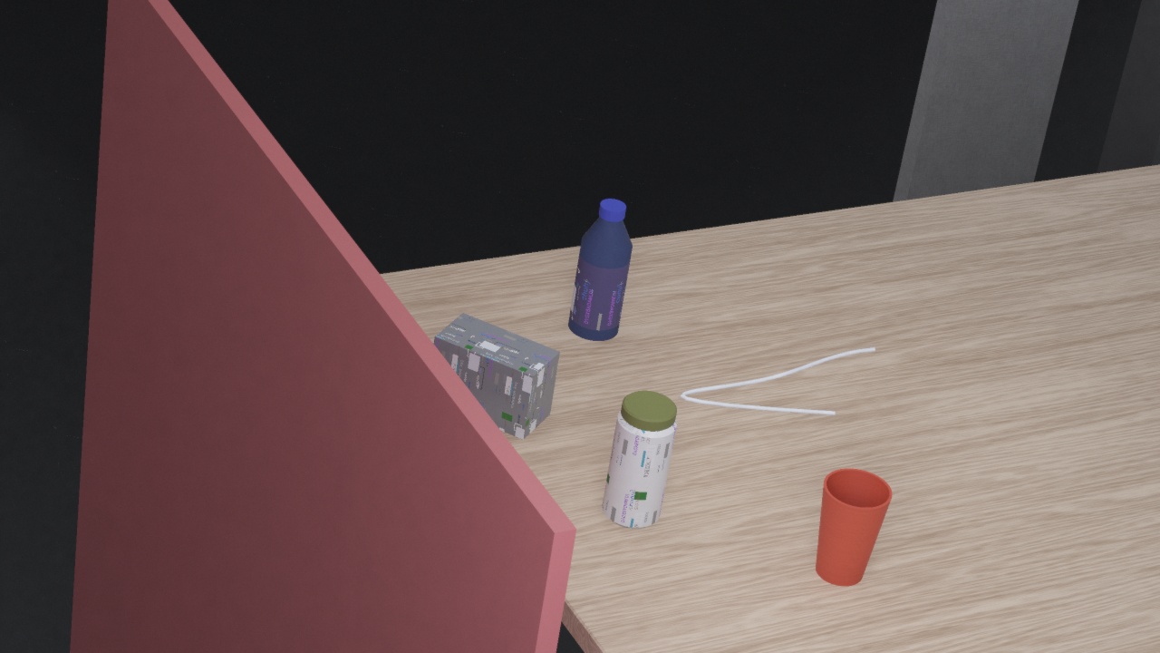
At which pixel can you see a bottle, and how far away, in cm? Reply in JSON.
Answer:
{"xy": [602, 275], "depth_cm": 344.0}

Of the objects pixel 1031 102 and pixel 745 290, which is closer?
pixel 745 290

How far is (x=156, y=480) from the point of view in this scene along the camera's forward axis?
128.78 inches

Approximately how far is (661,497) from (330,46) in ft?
9.427

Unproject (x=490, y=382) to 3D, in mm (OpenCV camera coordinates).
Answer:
(-98, 61, 3281)

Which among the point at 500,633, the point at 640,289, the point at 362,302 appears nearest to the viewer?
the point at 500,633

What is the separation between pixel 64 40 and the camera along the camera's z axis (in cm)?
576.2

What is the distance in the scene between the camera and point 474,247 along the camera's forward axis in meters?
5.316

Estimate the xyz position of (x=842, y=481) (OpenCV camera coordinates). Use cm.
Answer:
(27.5, 16.2, 314.1)

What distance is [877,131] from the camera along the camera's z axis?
5902 millimetres

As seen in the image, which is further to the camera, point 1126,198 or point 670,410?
point 1126,198

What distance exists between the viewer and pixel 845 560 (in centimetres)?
312.3

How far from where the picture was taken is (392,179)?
548.1cm

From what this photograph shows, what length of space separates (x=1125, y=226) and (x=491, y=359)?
103.9cm

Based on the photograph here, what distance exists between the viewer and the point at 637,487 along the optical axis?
3146 millimetres

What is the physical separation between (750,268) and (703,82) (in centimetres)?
233.7

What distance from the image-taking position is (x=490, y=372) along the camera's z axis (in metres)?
3.275

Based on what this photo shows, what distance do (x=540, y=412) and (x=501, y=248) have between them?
79.79 inches
